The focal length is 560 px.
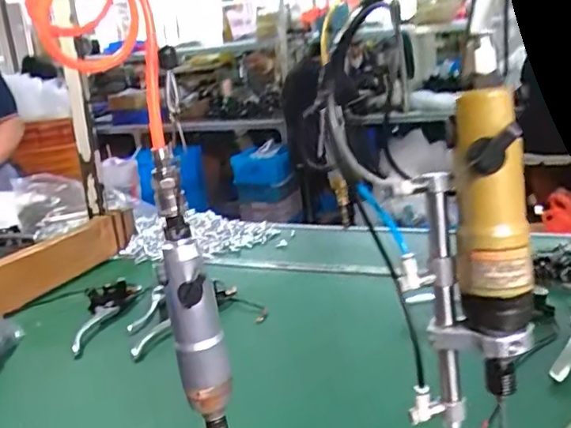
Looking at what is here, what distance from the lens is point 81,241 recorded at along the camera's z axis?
1.089 meters

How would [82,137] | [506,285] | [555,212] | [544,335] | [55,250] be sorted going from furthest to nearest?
[555,212] → [82,137] → [55,250] → [544,335] → [506,285]

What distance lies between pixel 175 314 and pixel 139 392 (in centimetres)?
39.0

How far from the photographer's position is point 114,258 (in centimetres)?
117.3

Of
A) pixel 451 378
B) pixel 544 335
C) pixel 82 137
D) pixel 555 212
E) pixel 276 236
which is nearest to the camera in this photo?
pixel 451 378

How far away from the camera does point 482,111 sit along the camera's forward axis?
305 mm

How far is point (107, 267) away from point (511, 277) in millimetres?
969

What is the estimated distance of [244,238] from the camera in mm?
1252

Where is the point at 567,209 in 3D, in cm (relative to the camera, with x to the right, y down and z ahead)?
(80.2, -1.2, 158.5)

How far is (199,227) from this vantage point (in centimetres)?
122.5

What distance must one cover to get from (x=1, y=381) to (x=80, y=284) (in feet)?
1.060

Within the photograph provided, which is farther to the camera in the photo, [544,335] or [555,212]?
[555,212]

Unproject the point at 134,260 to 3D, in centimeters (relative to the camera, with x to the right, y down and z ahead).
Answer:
(-31.6, 9.9, 116.9)

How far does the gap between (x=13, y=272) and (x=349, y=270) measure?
0.597 meters

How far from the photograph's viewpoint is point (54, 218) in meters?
1.322

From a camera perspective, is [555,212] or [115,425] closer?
[115,425]

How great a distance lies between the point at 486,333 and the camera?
320 mm

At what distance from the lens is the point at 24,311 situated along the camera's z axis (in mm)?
944

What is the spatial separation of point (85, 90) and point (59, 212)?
358mm

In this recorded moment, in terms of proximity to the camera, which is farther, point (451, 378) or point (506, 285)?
point (451, 378)

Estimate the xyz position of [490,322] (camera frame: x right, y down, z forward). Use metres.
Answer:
(0.117, 0.062, 0.316)

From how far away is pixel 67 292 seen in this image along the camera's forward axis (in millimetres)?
1025

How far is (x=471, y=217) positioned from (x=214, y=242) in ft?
3.114
